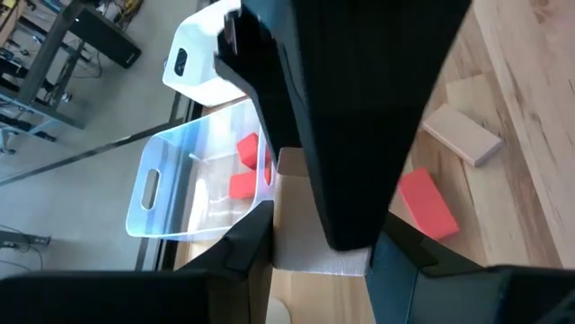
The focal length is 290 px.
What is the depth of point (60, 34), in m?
2.816
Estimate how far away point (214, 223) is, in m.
0.383
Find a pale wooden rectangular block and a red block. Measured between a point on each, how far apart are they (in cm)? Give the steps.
Pale wooden rectangular block: at (450, 126), depth ≈ 26.8 cm
Red block: at (426, 205), depth ≈ 25.0 cm
Gap in the image plane ≈ 7.7 cm
Depth gap = 26.8 − 25.0 = 1.8 cm
Total distance = √(gap in the image plane² + depth gap²) = √(7.7² + 1.8²) = 7.9 cm
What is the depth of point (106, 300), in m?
0.035
